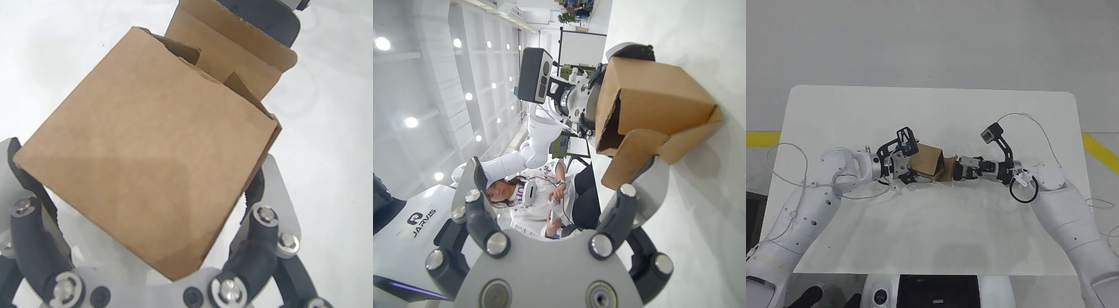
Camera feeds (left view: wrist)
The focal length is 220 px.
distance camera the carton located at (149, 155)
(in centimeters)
The camera is 8.8 cm from the carton located at (149, 155).
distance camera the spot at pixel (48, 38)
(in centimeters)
The camera is 17.3 cm from the spot at pixel (48, 38).
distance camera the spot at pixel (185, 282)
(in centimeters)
The camera is 6.3 cm from the spot at pixel (185, 282).
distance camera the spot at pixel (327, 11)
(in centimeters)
The camera is 29.3 cm from the spot at pixel (327, 11).
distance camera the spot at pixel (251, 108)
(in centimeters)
The camera is 10.9 cm from the spot at pixel (251, 108).
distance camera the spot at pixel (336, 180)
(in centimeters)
The camera is 21.8 cm from the spot at pixel (336, 180).
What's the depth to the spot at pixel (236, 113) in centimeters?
I'd say 10.6 cm.
